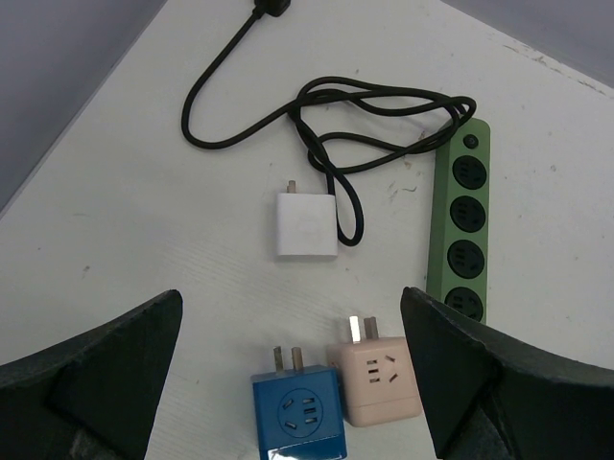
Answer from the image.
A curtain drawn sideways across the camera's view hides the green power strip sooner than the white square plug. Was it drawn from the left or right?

right

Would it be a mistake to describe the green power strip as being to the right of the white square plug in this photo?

no

